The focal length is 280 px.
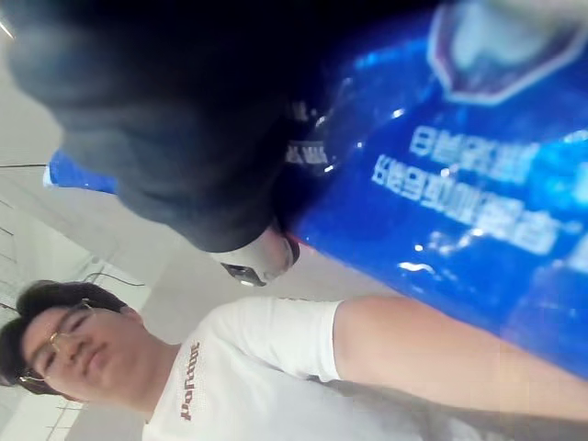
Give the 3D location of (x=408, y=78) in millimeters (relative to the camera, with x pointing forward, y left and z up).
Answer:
(65, -29, 36)

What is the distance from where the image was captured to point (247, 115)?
63 millimetres

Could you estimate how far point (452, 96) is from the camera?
2.41 inches

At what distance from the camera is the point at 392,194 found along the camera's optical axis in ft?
0.245

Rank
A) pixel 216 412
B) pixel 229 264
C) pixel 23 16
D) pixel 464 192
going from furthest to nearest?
pixel 216 412
pixel 229 264
pixel 464 192
pixel 23 16

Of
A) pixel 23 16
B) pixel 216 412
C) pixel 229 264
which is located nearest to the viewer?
pixel 23 16

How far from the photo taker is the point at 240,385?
0.413 meters

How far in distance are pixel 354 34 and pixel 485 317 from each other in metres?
0.077

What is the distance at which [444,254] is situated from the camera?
70mm

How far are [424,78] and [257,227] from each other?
0.059 m

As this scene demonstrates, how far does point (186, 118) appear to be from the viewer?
0.181 feet

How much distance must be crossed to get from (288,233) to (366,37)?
62mm

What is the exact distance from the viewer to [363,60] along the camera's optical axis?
6.8 cm

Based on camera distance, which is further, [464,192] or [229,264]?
[229,264]

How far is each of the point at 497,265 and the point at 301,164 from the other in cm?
5.8

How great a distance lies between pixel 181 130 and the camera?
0.057 metres

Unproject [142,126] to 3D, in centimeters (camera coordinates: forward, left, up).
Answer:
(5.5, 2.9, 2.1)

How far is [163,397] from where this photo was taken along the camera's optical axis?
0.471 meters

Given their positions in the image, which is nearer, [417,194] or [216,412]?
[417,194]

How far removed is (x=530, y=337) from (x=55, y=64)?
11.5 cm

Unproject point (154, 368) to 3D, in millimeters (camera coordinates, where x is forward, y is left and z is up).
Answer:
(492, 235, -248)

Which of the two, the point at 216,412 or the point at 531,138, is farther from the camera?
the point at 216,412
